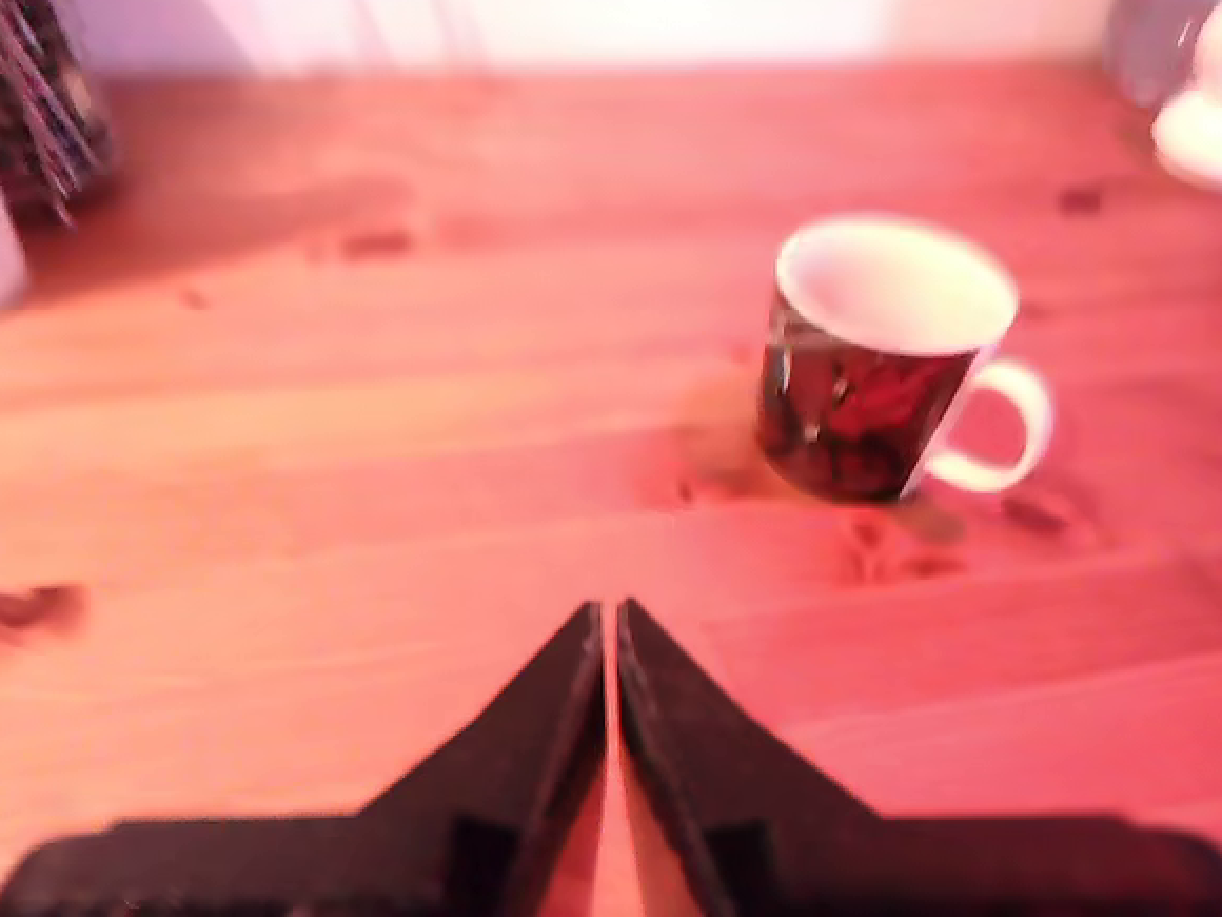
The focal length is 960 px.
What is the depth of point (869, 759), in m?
0.280
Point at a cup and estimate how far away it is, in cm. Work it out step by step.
Position in the image: (892, 317)
Opposite edges: (904, 220), (904, 496)
Size in pixels = 496 − 220 = 276 px
Physical size ≈ 10.4 cm
Depth = focal length × physical size ÷ size in pixels = 960 × 10.4 ÷ 276 = 36.2 cm
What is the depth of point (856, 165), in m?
0.560
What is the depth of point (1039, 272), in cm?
48.6
